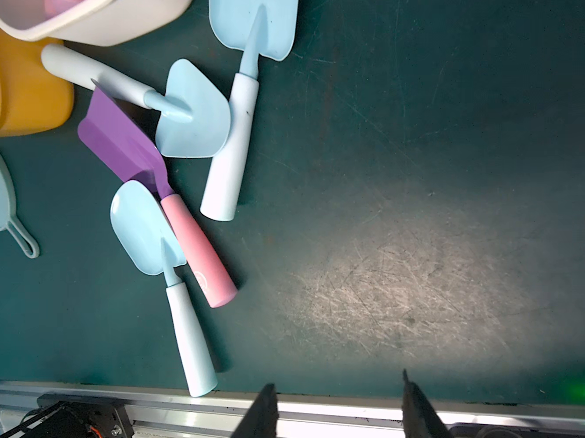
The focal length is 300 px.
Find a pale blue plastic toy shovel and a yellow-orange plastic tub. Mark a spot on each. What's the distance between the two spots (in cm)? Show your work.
Pale blue plastic toy shovel: pixel (139, 221), depth ≈ 28.6 cm
Yellow-orange plastic tub: pixel (31, 97), depth ≈ 25.5 cm
Difference across the image ≈ 12.3 cm
Depth difference = 28.6 − 25.5 = 3.1 cm
Distance = √(difference across the image² + depth difference²) = √(12.3² + 3.1²) = 12.7 cm
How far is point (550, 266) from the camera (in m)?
0.183
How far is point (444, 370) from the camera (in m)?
0.222
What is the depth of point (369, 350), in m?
0.241
